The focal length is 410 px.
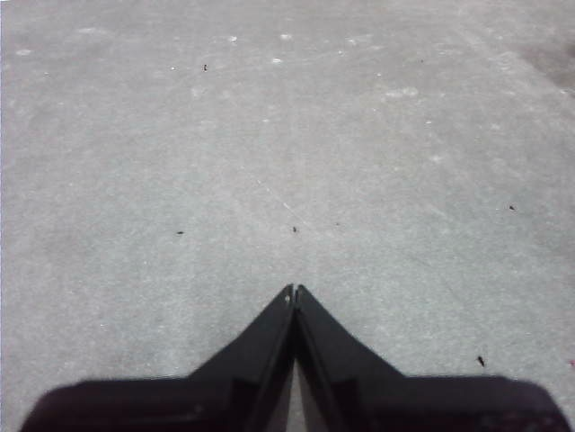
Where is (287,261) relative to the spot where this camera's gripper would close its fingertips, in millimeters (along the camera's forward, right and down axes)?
(107, -4, 0)

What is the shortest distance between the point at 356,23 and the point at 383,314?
44.1 cm

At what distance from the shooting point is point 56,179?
0.298 m

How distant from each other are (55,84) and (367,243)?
35.7cm

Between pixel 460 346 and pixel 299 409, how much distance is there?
8.4 cm

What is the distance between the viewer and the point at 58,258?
0.796 feet

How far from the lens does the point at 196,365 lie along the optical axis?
19.4cm

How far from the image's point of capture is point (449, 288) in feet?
0.742

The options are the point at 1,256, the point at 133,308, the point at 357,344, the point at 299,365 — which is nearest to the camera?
the point at 357,344

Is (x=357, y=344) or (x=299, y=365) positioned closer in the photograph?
(x=357, y=344)

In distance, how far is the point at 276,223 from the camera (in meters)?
0.264

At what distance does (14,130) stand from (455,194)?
0.360 m

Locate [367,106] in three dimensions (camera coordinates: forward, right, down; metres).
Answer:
(0.375, 0.067, -0.101)

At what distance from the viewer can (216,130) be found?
1.137 ft

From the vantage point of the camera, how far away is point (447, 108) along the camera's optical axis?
37.2cm

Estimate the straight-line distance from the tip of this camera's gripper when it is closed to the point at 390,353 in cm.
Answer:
8.9

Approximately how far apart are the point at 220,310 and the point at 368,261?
8.9 centimetres

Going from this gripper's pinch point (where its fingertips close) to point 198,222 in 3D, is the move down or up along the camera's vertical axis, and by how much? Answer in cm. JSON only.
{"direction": "up", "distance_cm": 2.3}

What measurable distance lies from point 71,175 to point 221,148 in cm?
11.1

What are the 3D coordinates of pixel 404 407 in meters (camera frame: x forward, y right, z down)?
(0.053, 0.014, 0.024)

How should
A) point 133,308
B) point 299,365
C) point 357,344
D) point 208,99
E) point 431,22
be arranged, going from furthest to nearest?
point 431,22 > point 208,99 > point 133,308 > point 299,365 > point 357,344

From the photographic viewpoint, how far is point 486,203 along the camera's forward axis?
0.911ft

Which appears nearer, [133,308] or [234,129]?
[133,308]

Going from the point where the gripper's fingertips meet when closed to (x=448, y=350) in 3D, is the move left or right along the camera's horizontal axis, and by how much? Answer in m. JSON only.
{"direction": "right", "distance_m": 0.075}

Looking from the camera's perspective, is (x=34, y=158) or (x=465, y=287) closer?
(x=465, y=287)

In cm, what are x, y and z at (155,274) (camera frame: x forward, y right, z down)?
(23.4, -7.9, 3.3)

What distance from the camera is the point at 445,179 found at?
0.974 feet
